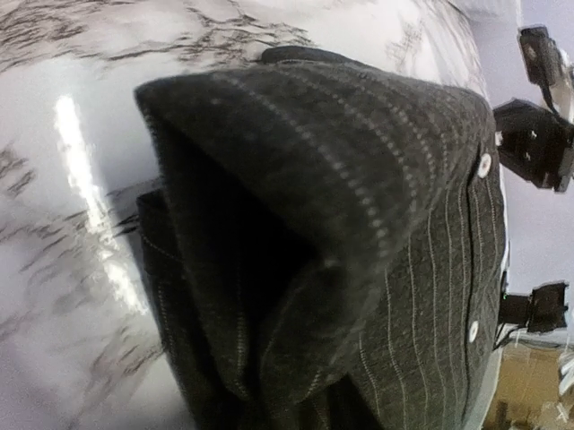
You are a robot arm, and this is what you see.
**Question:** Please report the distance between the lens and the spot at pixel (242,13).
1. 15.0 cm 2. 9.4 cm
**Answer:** 2

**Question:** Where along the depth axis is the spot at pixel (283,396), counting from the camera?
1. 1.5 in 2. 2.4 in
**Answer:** 2

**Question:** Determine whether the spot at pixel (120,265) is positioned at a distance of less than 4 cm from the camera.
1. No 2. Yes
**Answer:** 1

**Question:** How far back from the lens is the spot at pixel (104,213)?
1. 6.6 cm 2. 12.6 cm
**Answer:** 1

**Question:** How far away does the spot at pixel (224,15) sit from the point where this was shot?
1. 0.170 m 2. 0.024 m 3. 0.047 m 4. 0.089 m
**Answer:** 4

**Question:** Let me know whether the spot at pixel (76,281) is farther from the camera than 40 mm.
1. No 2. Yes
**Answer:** 2

